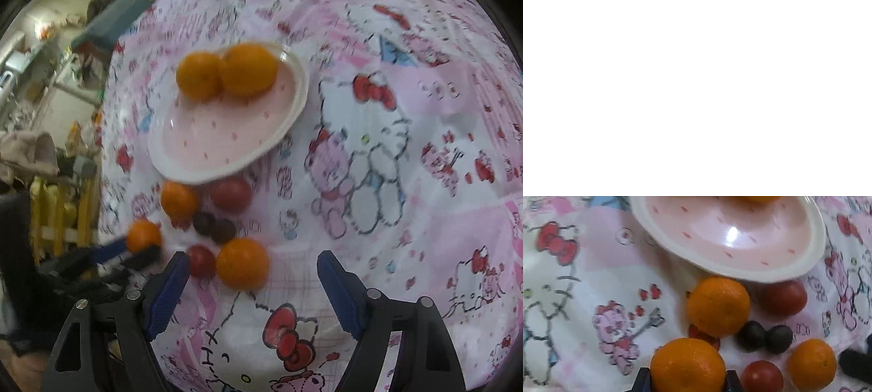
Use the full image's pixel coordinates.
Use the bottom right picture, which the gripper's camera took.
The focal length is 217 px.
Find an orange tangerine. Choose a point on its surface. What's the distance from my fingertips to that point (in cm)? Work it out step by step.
Where the fingertips would meet: pixel (686, 377), depth ≈ 13.1 cm
Orange tangerine: pixel (688, 374), depth ≈ 10.5 cm
Forward = object depth − fingertip depth = 10.5 − 13.1 = -2.6 cm
Right of the fingertips ≈ 0.1 cm
Down from the fingertips ≈ -0.8 cm
Distance = √(forward² + right² + down²) = √((-2.6)² + 0.1² + (-0.8)²) = 2.7 cm
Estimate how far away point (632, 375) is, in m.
0.14
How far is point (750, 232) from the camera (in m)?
0.19
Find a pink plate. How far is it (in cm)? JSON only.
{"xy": [756, 242], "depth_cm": 19.0}
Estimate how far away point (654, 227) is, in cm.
15.5
